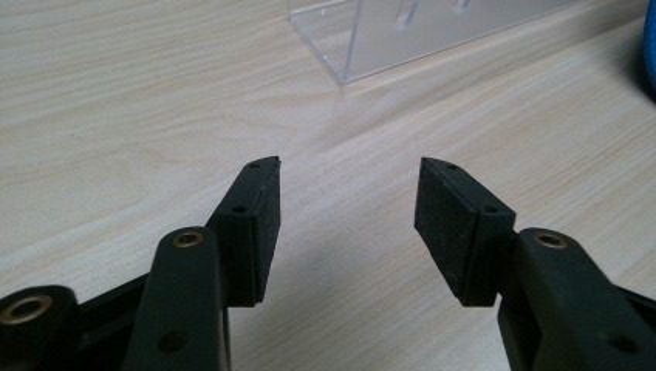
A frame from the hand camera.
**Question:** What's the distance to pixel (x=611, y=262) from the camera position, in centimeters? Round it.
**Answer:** 15 centimeters

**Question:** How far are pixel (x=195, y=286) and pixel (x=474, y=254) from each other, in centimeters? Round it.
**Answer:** 6 centimeters

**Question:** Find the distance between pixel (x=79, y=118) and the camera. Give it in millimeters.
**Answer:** 152 millimeters

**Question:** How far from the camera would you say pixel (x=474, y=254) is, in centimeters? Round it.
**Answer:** 8 centimeters

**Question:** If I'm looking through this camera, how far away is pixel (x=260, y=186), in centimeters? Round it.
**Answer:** 9 centimeters

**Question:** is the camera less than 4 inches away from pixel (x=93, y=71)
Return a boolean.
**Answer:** False

